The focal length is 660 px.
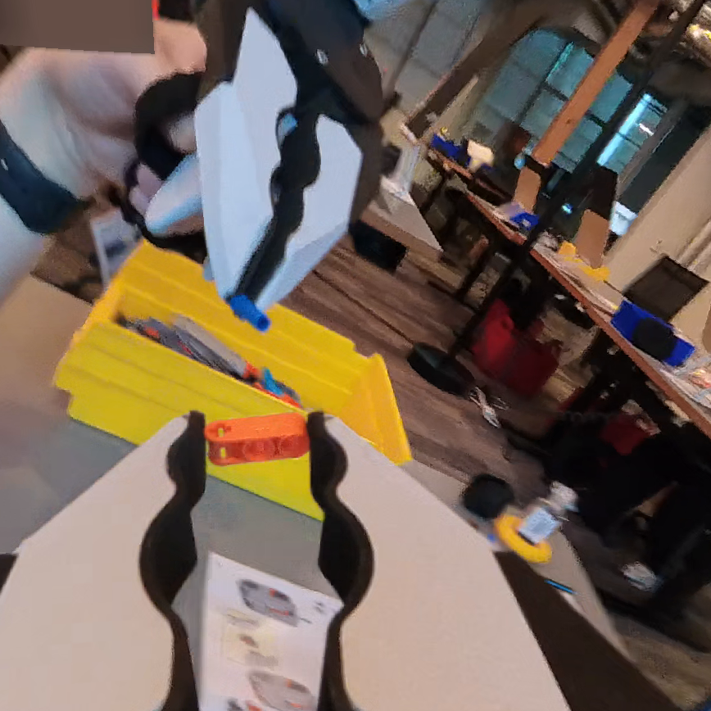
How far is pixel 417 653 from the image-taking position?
0.245 ft

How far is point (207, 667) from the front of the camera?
370mm

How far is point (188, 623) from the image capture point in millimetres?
407

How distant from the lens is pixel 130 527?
3.64 inches

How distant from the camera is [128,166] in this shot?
0.303m

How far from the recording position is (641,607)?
96.34 inches

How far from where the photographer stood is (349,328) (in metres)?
3.570

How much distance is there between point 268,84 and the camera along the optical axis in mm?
227

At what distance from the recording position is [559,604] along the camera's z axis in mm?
85
